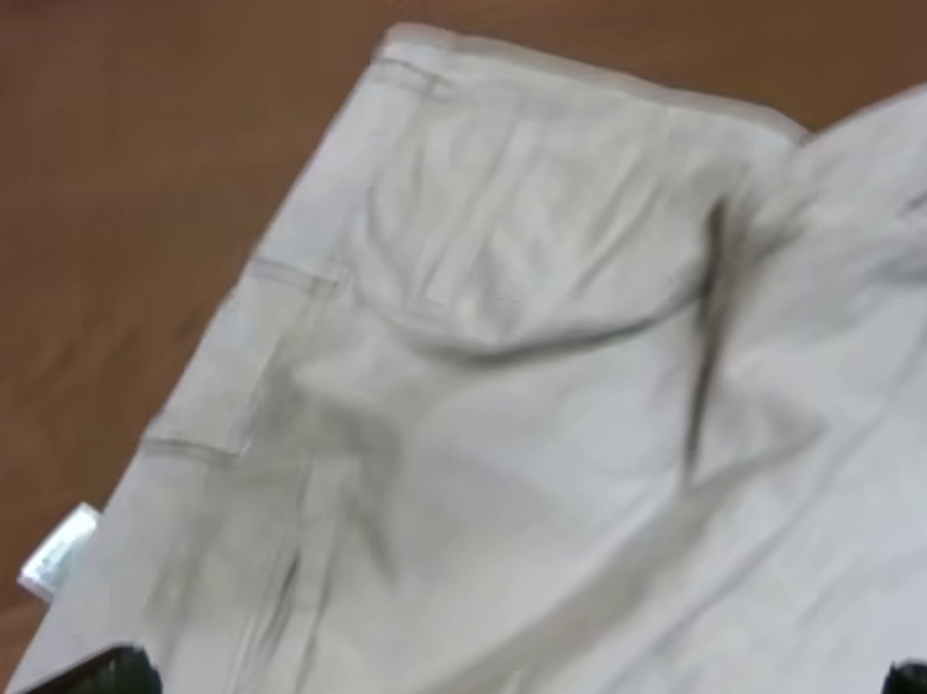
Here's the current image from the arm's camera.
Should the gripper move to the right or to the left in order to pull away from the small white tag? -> Right
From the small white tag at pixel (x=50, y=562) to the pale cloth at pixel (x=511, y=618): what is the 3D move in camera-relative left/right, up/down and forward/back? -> 0.197 m right; 0.025 m down; 0.008 m forward
